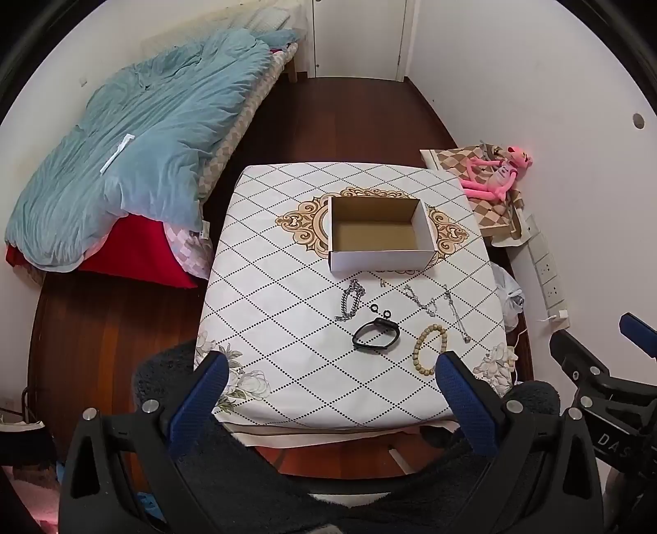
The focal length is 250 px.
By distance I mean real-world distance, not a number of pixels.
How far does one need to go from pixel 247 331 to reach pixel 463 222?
501mm

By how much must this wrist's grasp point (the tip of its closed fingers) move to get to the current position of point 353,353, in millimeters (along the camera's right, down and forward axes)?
(37, 83, 257)

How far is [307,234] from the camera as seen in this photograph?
48.5 centimetres

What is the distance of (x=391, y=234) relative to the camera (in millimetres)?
483

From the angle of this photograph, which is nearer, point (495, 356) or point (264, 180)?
point (495, 356)

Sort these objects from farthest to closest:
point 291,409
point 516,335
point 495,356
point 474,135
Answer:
1. point 474,135
2. point 516,335
3. point 495,356
4. point 291,409

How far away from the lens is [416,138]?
1363 mm

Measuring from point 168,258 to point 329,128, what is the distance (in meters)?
1.28

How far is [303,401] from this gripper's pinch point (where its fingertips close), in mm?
272

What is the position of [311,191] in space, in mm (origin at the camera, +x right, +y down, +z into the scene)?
(-42, -196, 538)

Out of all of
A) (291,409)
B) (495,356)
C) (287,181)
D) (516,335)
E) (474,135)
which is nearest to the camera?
(291,409)

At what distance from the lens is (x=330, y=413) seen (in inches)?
13.51

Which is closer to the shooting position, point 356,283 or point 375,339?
point 375,339

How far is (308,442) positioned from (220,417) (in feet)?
0.50

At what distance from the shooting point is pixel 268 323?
40.8cm

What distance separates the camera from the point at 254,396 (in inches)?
13.81

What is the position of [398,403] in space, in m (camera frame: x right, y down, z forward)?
(0.106, 0.194, 0.349)

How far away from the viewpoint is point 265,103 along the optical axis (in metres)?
1.59

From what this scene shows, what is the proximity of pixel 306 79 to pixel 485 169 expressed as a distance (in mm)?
1939

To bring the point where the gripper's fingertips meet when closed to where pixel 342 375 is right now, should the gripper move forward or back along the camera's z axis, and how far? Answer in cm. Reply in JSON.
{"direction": "forward", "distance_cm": 24.1}

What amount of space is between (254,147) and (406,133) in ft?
3.14

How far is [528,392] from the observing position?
0.982 feet

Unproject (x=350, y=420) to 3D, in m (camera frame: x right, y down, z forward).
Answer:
(0.031, 0.215, 0.340)

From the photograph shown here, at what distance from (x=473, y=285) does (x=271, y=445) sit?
0.46 meters

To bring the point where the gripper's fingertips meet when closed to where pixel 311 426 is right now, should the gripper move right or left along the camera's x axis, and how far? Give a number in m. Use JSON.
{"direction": "left", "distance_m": 0.030}

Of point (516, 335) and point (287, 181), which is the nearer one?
point (287, 181)

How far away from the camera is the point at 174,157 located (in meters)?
0.43
